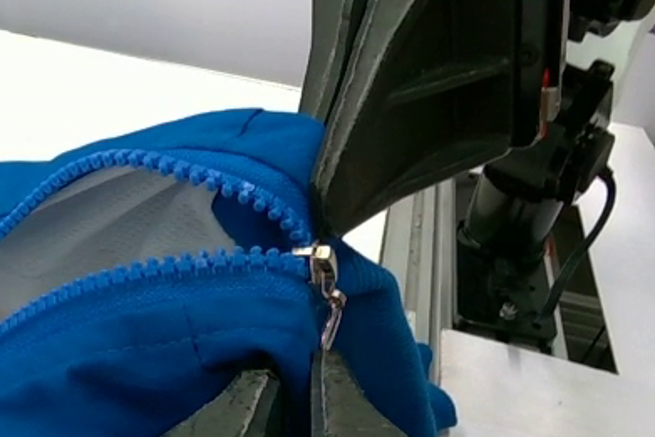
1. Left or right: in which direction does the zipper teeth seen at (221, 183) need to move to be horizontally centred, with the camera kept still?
right
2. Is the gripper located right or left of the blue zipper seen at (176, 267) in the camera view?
right
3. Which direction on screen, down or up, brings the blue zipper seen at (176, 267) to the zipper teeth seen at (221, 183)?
up
